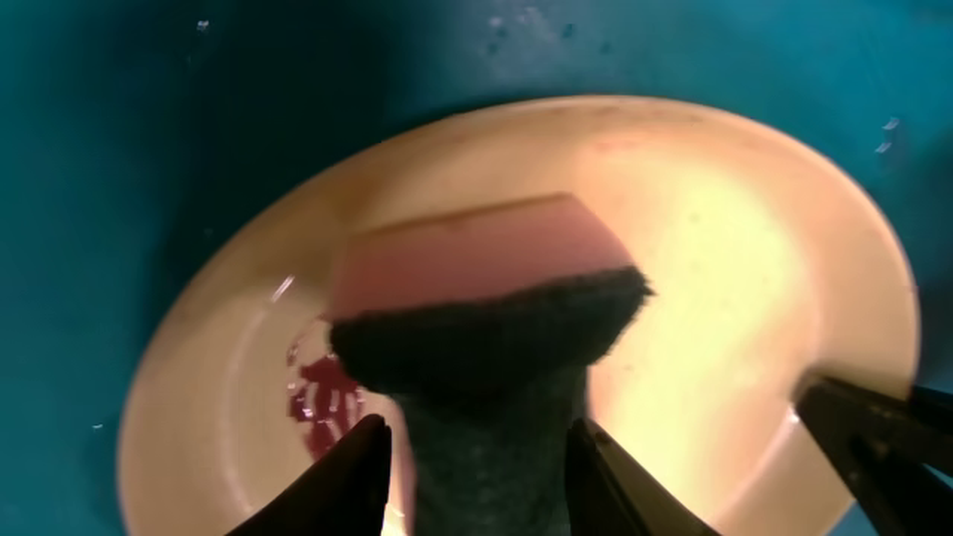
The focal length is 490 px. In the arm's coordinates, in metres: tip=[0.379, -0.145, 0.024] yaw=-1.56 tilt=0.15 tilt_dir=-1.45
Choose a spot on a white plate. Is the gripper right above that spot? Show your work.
White plate: pixel (760, 238)
Going straight down, the gripper lands at: (473, 440)
Error right in the image ≈ 0.072 m
Error up in the image ≈ 0.030 m
Image right, in the arm's axes = (cos(yaw), sin(yaw)) = (cos(-1.56), sin(-1.56)) = (0.011, -1.000)
Image up, in the arm's axes = (-sin(yaw), cos(yaw)) = (1.000, 0.011)
Move = error right × image right + error up × image up = 0.072 × (0.011, -1.000) + 0.030 × (1.000, 0.011) = (0.031, -0.072) m
New position = tip + move = (0.379, -0.145) + (0.031, -0.072) = (0.410, -0.217) m
Length of the move = √(0.031² + (-0.072)²) = 0.078 m
Lined up (within 0.02 m)? 0.078 ≥ 0.02, so no
